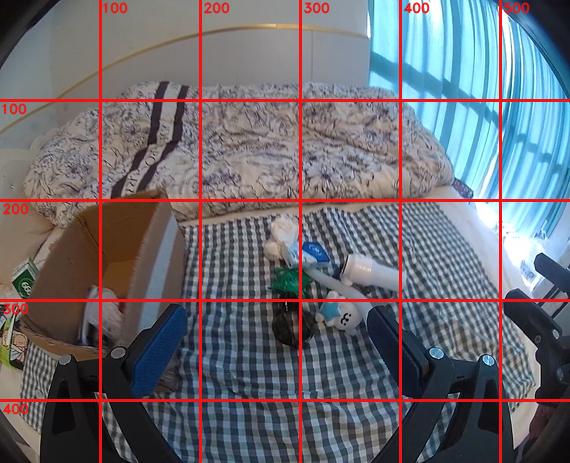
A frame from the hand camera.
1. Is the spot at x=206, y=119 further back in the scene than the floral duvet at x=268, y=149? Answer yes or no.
Yes.
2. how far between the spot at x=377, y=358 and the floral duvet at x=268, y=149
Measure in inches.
20.8 in.
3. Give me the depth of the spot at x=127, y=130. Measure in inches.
21.7 in.
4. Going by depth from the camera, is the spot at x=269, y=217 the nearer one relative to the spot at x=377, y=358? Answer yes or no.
No.
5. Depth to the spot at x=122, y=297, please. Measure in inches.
12.7 in.
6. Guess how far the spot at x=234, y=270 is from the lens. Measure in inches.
14.5 in.
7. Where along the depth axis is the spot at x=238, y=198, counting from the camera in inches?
18.2 in.
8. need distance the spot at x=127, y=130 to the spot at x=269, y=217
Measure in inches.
24.0 in.
